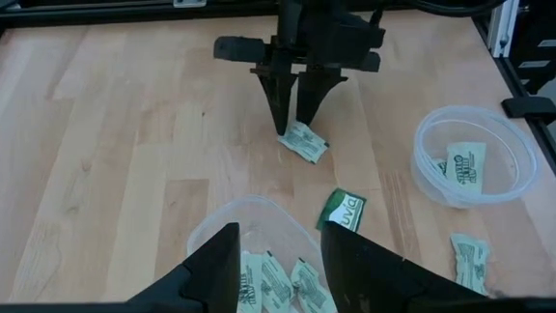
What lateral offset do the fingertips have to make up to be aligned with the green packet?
8.4 centimetres right

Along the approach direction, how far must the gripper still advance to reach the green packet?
19.1 centimetres

